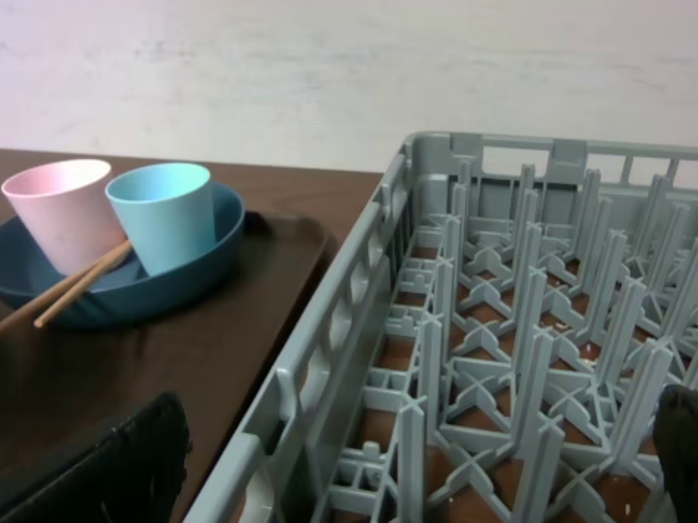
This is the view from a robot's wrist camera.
Hey, is the blue plate at 130,295 off to the right of your fingertips?
=> no
Moving the light blue cup at 173,181 horizontally to reach the pinkish-white cup at 55,193: right or left?
=> left
Which is it in the photo: is the blue plate at 130,295 up or down from the pinkish-white cup at 55,193?
=> down
Take the blue plate at 130,295 as the reference point: in the frame, is the light blue cup at 173,181 up or down from it?
=> up
